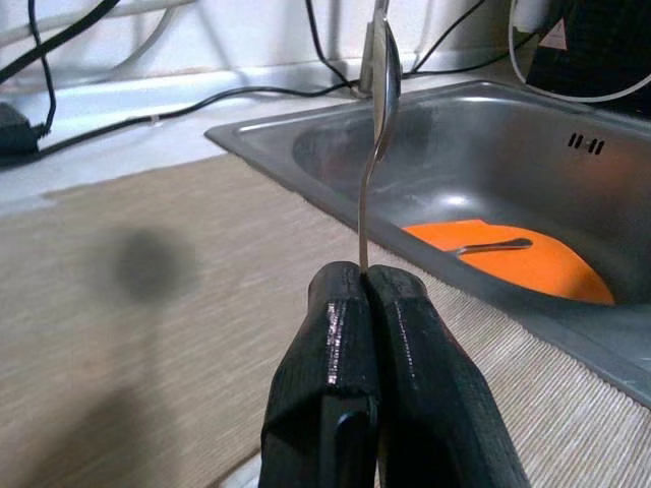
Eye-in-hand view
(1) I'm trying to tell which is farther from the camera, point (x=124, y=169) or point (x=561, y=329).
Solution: point (x=124, y=169)
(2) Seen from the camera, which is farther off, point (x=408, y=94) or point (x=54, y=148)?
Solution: point (x=408, y=94)
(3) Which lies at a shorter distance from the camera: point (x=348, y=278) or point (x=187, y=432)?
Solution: point (x=348, y=278)
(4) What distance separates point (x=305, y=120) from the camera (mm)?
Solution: about 457 mm
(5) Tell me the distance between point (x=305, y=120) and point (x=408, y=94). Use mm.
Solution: about 201 mm
